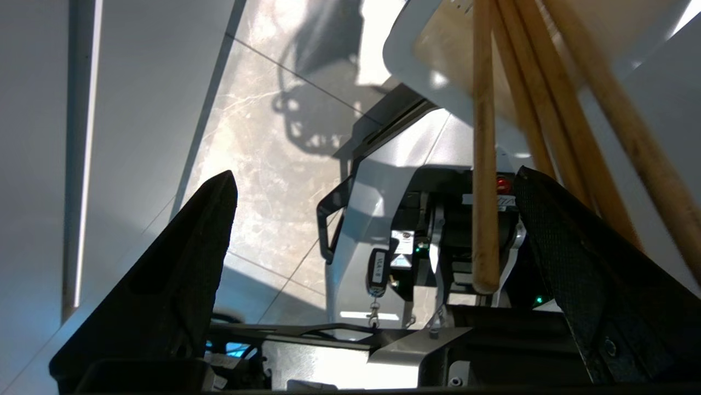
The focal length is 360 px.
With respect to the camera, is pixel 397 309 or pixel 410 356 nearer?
pixel 410 356

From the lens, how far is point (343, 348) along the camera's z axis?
359 millimetres

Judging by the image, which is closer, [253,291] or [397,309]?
[397,309]

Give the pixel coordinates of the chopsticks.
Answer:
(484, 164)

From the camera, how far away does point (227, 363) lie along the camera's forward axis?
369 mm

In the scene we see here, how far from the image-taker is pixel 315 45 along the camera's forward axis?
73.3cm

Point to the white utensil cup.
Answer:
[405, 66]

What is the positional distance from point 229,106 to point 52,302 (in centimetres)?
51.0

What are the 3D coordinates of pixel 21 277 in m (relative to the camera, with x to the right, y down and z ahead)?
(-0.352, 0.080, 0.385)

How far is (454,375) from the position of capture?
334 mm

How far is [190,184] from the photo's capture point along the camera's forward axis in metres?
0.96

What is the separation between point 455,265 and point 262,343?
1.310 ft

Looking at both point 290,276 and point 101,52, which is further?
point 290,276

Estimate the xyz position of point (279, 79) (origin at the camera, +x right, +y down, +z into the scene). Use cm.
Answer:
(-14.9, -27.1, 78.1)

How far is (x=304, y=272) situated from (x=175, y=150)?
1.744ft

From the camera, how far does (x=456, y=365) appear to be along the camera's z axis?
0.34 meters

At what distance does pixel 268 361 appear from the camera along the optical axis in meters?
0.38

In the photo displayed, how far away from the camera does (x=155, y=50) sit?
16.46 inches

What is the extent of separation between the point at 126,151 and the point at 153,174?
0.554 ft
